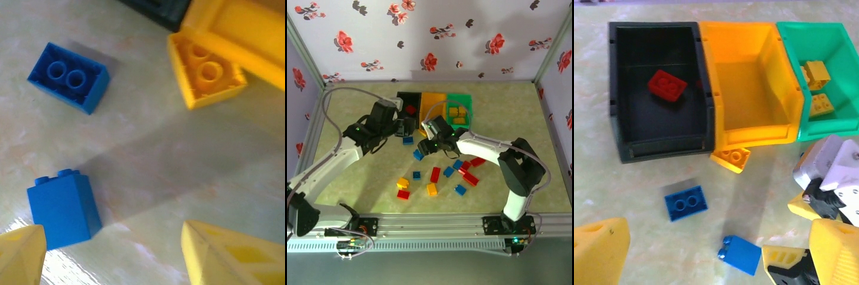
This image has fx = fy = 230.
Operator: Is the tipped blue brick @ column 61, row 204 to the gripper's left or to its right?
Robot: left
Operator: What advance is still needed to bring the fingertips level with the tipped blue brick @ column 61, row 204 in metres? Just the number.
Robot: 0.038
